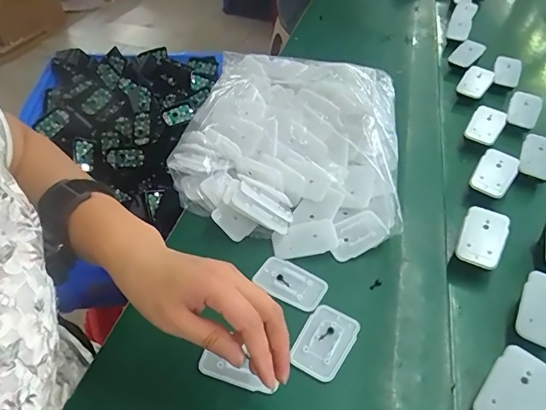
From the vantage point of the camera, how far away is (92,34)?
2.274m

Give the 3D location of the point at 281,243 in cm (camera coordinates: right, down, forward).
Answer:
(0.9, 4.1, 47.0)

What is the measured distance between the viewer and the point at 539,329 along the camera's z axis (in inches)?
15.30

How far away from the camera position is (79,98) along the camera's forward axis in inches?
33.12

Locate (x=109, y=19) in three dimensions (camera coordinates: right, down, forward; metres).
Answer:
(-0.836, -0.950, 2.241)

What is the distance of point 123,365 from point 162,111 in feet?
1.950

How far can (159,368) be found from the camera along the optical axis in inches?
14.16

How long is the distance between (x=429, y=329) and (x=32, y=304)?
325mm

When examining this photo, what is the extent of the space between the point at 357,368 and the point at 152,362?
6.82 inches

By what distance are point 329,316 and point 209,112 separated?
1.029 ft

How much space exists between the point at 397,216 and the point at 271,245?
0.461ft

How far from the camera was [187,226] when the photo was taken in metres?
0.504

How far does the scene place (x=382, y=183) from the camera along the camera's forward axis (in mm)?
500

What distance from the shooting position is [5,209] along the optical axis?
244 millimetres

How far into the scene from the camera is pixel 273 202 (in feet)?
1.589

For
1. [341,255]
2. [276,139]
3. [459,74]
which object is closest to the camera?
[341,255]

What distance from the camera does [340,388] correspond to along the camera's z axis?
1.193 feet

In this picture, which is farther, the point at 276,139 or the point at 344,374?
the point at 276,139

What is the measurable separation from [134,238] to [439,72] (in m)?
0.675

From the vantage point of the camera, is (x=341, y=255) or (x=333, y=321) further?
(x=341, y=255)

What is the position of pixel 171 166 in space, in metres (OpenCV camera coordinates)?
(-0.120, -0.046, 0.519)

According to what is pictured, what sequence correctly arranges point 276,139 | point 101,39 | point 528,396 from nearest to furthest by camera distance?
point 528,396
point 276,139
point 101,39

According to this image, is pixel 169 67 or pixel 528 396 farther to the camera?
pixel 169 67
